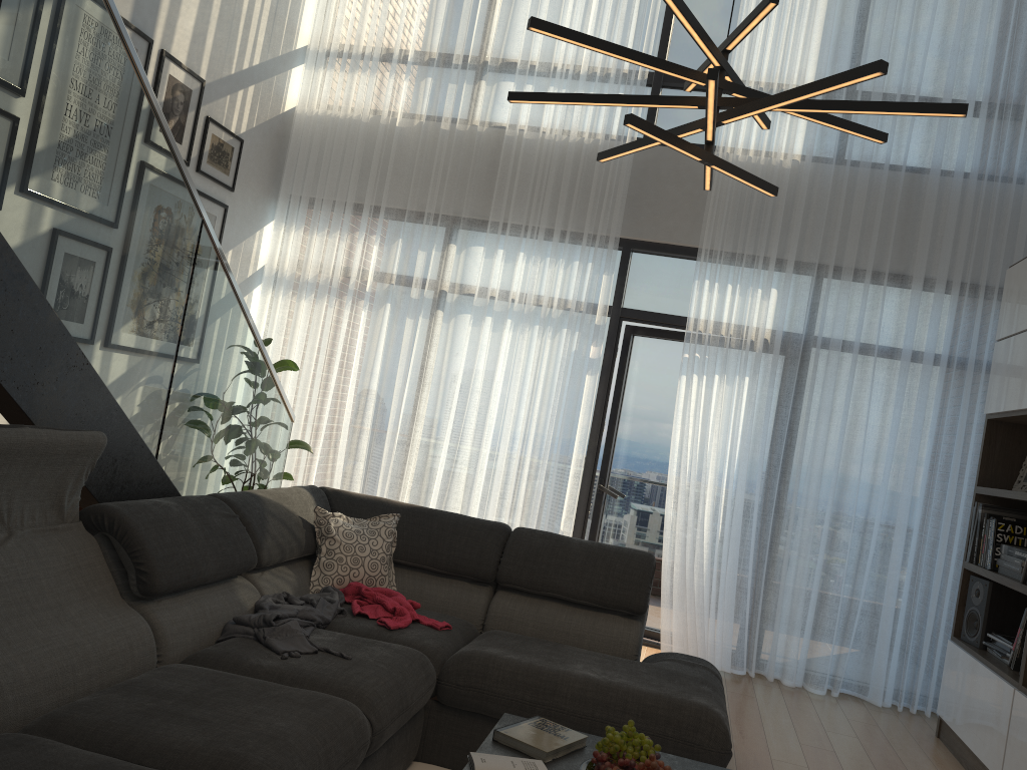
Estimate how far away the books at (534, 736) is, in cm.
251.9
